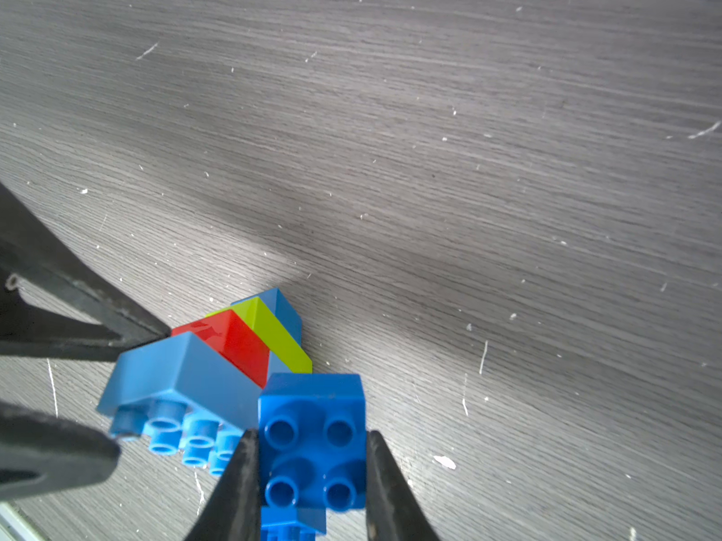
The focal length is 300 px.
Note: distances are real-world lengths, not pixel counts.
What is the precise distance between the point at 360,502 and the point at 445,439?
0.10 metres

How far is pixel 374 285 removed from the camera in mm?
180

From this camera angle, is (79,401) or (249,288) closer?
(249,288)

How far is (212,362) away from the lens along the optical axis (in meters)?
0.09

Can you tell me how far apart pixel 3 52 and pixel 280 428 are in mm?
440

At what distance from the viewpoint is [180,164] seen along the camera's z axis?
211mm

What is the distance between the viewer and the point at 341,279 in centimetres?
18.4

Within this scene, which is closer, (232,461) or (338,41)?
(232,461)

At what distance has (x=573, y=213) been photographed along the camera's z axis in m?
0.16

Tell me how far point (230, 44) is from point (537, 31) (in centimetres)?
19.2

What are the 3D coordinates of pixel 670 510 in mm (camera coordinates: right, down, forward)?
(136, 99, 151)

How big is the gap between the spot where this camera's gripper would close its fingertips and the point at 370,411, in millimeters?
87

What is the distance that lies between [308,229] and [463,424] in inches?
5.31

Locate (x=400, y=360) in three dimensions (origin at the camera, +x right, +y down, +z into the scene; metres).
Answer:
(0.021, 0.048, 0.175)

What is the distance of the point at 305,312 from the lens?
0.19 m

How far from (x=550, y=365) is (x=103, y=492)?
1.039 feet

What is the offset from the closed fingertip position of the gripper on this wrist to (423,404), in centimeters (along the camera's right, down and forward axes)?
(4.4, 1.8, 7.7)

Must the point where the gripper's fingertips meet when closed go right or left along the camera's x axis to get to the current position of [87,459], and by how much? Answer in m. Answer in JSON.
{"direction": "left", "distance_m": 0.053}

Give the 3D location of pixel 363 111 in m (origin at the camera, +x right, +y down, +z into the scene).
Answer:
(0.001, -0.090, 0.187)

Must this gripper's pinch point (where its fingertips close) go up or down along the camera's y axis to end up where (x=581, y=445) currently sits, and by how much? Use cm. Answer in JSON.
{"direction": "down", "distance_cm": 2.7}

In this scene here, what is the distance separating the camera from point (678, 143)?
15.8 centimetres

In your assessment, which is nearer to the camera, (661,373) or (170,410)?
(170,410)

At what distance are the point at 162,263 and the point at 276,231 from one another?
9.5cm

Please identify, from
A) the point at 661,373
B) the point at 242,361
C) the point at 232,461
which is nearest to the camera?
the point at 232,461

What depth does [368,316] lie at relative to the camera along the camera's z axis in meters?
0.18

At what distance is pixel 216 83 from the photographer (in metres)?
0.21

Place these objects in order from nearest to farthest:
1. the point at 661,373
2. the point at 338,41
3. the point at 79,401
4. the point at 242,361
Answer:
the point at 242,361 → the point at 661,373 → the point at 338,41 → the point at 79,401
